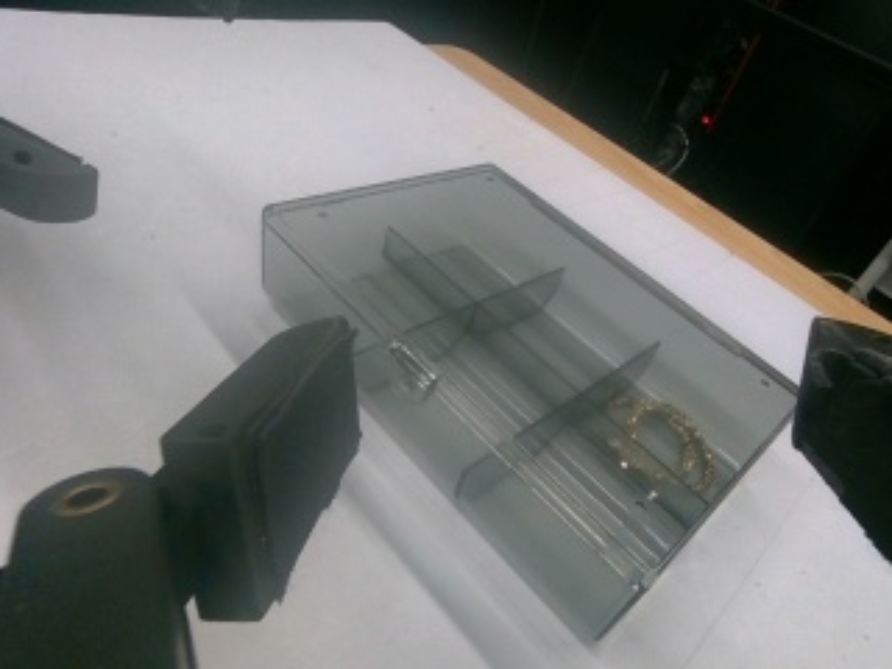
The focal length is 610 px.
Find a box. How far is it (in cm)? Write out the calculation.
Pixel: (583, 411)
Endpoints: (312, 198), (702, 523)
Apparent span = √((702 - 312)² + (523 - 198)²) = 508 px
True span ≈ 19.4 cm
Depth = focal length · true span / apparent span = 610 · 19.4 / 508 = 23.3 cm
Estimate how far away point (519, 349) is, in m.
0.273
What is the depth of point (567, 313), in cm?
29.7
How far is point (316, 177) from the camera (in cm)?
33.7
